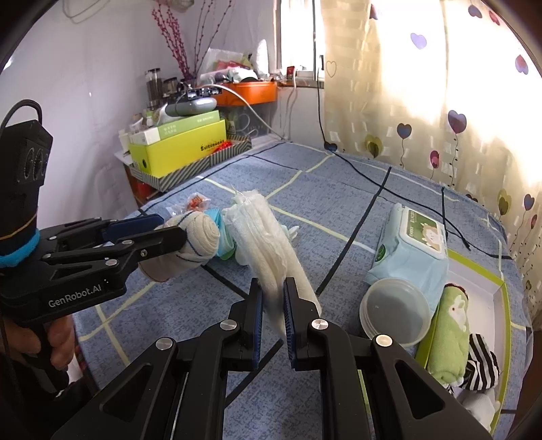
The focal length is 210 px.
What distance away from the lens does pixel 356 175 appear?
46.5 cm

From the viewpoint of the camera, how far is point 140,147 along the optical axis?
43.1 centimetres

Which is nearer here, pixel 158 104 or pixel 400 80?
pixel 400 80

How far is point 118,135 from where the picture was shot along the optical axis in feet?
2.55

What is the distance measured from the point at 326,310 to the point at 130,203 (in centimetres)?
122.0

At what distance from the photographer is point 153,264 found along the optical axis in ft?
0.51

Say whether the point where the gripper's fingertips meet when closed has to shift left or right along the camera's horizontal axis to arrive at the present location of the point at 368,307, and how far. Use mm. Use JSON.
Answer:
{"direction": "right", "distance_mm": 79}

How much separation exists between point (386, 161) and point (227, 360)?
62.8 centimetres

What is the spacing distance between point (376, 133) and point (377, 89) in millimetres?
130

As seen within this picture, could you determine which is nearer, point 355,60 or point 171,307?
point 171,307

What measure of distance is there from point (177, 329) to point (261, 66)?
2.636ft

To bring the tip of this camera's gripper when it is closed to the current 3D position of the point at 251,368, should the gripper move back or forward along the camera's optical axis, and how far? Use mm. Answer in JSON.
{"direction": "back", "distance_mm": 63}

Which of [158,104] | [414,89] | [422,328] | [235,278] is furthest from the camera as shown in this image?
[158,104]

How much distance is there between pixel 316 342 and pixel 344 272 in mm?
195

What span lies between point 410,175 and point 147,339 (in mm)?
647

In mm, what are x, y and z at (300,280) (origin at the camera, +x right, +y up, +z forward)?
(18, -30, 122)

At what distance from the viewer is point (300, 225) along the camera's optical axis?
32.1 centimetres

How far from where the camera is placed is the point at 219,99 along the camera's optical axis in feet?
1.81

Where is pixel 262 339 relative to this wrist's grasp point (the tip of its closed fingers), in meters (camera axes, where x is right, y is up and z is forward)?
(-0.009, -0.072, 0.058)

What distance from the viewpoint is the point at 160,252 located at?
0.13 meters

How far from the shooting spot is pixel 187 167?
0.46 metres

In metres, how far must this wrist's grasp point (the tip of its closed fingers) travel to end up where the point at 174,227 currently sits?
0.08

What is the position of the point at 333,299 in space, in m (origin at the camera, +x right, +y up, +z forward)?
(0.072, -0.079, 0.221)

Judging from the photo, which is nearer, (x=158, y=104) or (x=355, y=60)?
(x=355, y=60)

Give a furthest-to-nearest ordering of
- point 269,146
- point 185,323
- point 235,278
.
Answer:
point 269,146 > point 235,278 > point 185,323

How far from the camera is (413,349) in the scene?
0.515 ft

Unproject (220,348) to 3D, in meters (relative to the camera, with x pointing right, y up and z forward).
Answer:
(-0.018, -0.043, 0.066)
